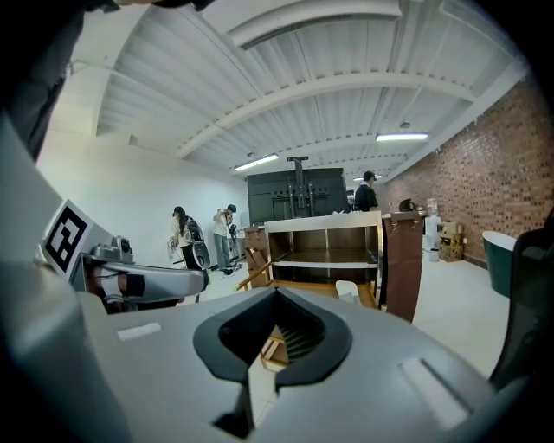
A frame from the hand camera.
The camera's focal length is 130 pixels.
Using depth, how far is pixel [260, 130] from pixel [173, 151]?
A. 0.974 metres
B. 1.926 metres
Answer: B
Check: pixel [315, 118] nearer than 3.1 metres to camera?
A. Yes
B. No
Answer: A
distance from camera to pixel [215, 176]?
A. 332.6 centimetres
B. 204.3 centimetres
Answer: A
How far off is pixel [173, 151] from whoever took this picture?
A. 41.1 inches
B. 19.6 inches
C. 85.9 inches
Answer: C
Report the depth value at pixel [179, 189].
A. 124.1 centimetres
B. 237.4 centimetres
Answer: B
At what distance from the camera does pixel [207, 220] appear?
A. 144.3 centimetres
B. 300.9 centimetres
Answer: B
